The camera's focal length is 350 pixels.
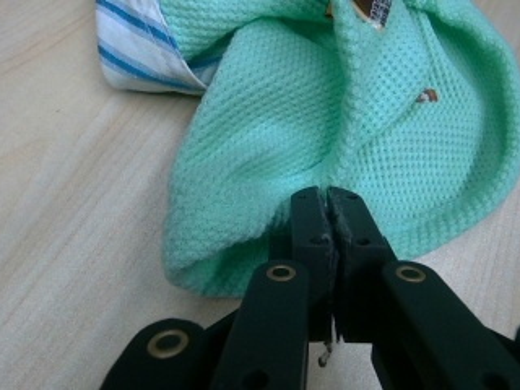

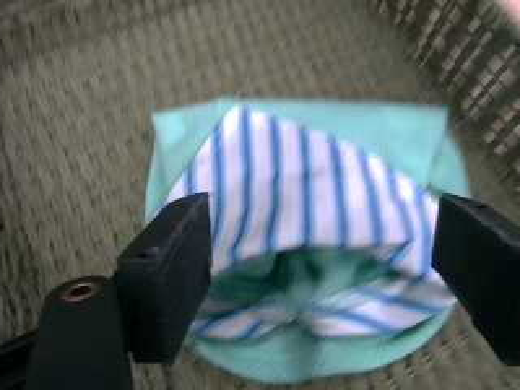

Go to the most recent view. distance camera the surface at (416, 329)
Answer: 16.1 cm, roughly.
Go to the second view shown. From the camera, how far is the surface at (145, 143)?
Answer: It's roughly 21.8 cm from the lens.
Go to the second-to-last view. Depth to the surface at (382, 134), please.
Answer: Roughly 10.8 cm from the viewpoint.
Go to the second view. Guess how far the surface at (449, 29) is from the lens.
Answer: 18.1 cm or so.
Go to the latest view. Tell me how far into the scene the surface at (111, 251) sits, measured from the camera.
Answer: Maybe 19.7 cm.
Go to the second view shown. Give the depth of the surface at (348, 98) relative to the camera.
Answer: Estimated at 21.6 cm.
